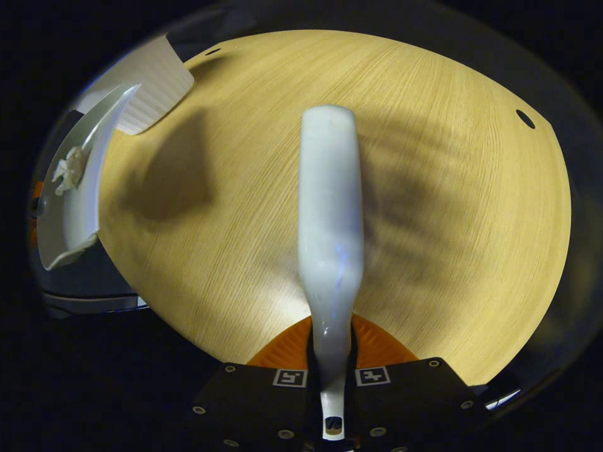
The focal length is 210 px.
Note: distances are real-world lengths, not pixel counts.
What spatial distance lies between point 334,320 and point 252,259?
4.01 inches

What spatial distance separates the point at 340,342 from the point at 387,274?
0.085m

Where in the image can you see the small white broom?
[330, 207]

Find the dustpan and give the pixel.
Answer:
(71, 213)

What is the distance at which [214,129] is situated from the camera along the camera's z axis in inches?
7.33

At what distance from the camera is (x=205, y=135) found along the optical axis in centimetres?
18.8

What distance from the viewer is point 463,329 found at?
12.9 centimetres

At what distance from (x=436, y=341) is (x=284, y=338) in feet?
0.513

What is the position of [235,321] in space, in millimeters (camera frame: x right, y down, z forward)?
(-68, 105, 170)

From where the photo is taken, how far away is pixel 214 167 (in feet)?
0.599

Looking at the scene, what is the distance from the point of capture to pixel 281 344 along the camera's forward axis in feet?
0.304

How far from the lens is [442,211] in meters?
0.144

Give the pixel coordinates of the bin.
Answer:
[154, 88]

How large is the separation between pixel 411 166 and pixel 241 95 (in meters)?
0.207

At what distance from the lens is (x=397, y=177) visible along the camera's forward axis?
0.500ft

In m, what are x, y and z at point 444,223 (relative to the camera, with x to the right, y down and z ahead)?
(0.123, -0.003, 0.143)

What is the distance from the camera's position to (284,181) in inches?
6.66
